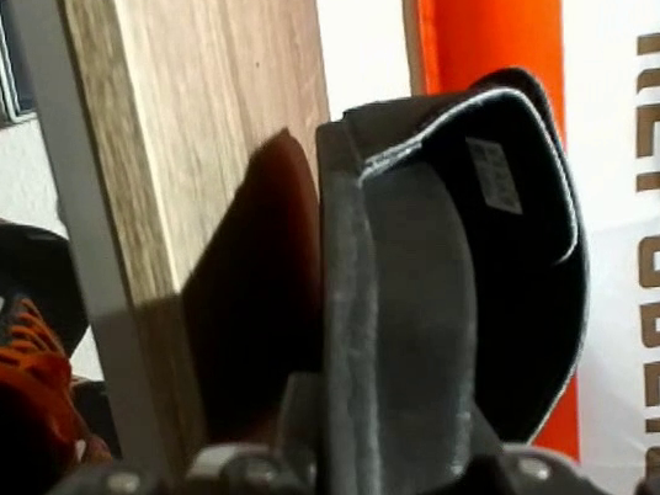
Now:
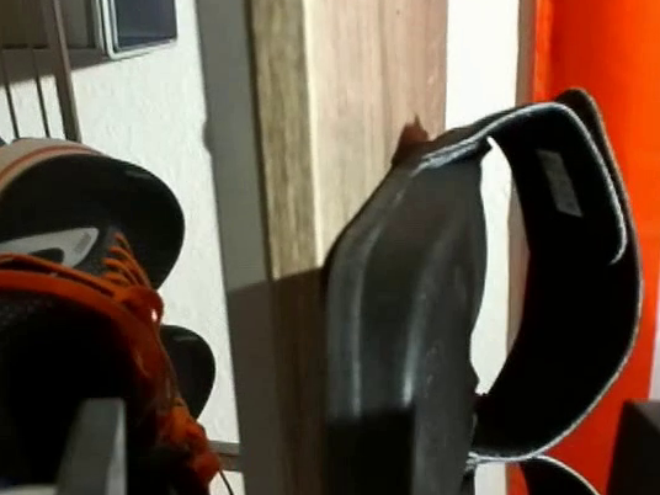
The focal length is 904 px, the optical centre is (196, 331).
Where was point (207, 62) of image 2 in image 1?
[49, 142]
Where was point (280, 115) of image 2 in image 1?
[125, 185]
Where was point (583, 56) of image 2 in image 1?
[470, 74]
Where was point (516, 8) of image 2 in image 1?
[402, 34]
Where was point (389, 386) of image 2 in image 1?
moved
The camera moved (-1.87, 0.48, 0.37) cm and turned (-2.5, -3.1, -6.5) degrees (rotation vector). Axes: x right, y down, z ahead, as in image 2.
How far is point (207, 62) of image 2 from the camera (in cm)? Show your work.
In image 1: (49, 142)
Lens distortion: small
With the camera's turn undone = (49, 142) rotated by (2.5, 3.1, 6.5) degrees = (122, 89)
Parallax in x = 122 - 207 = -85 px
Pixels from centre = 122 - 196 = -74 px
Depth = (focal length × move right - pixels from centre × move ahead) / parallax = (904 × (-1.87) - (-74) × 0.37) / (-85) = (-1690.48 - (-27.38)) / (-85) = -1663.1 / (-85) = 19.6 cm
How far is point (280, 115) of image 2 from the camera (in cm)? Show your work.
In image 1: (125, 185)
Lens distortion: small
With the camera's turn undone = (125, 185) rotated by (2.5, 3.1, 6.5) degrees = (193, 140)
Parallax in x = 193 - 280 = -87 px
Pixels from centre = 193 - 196 = -3 px
Depth = (focal length × move right - pixels from centre × move ahead) / parallax = (904 × (-1.87) - (-3) × 0.37) / (-87) = (-1690.48 - (-1.11)) / (-87) = -1689.37 / (-87) = 19.4 cm
